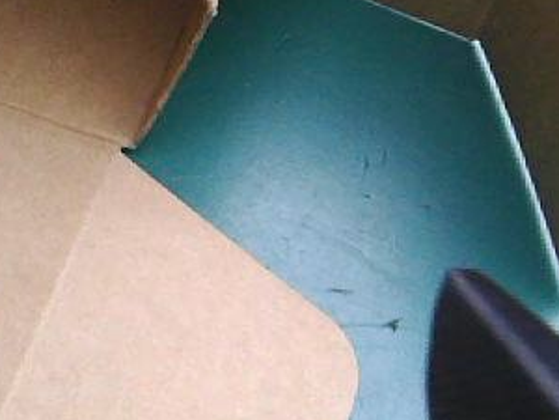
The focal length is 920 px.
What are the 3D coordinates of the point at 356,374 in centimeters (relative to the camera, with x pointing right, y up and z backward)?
(2.3, -5.0, -29.8)

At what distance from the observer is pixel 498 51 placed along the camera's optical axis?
334 millimetres

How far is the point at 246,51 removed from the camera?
1.098ft

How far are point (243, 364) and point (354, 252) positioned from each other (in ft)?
0.17

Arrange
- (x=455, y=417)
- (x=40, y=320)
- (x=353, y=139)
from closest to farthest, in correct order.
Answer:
(x=455, y=417)
(x=40, y=320)
(x=353, y=139)

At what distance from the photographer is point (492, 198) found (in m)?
0.33

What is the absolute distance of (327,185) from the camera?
0.32 meters

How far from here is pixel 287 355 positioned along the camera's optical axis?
11.67 inches

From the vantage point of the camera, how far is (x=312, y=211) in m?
0.32

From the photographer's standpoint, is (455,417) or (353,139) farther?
(353,139)

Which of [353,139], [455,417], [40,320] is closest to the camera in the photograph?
[455,417]

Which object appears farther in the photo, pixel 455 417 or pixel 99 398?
pixel 99 398

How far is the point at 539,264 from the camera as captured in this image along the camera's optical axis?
0.32m

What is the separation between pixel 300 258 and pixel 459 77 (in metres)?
0.09

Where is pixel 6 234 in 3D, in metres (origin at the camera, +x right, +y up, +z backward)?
(-0.085, -0.008, -0.284)

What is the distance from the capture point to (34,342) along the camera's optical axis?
281mm

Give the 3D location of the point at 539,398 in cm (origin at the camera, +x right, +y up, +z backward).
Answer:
(2.5, -1.8, -9.7)

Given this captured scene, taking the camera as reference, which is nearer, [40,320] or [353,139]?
[40,320]

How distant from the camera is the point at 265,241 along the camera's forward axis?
1.016 feet

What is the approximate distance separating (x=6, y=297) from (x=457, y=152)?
6.33 inches

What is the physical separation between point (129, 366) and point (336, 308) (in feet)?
0.22

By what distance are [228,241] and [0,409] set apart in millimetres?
88

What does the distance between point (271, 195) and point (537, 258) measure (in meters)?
0.09
